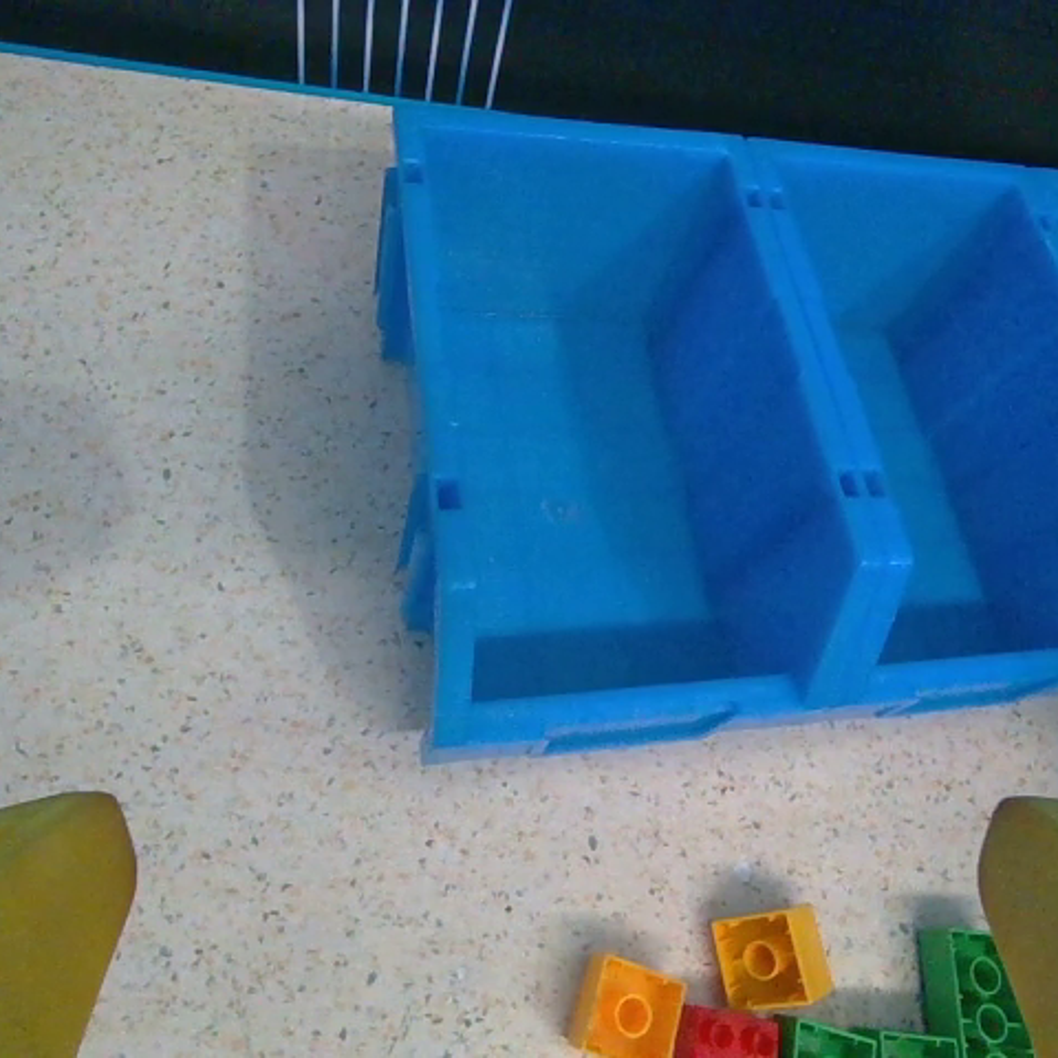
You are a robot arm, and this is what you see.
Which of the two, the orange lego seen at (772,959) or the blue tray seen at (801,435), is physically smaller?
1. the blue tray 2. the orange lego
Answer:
2.
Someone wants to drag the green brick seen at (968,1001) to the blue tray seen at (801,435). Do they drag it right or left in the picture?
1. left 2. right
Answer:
1.
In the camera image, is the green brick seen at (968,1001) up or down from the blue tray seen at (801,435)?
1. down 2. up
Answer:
1.
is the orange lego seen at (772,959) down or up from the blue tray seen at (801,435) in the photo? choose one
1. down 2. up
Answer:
1.
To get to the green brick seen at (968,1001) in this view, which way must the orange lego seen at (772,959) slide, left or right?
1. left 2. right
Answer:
2.
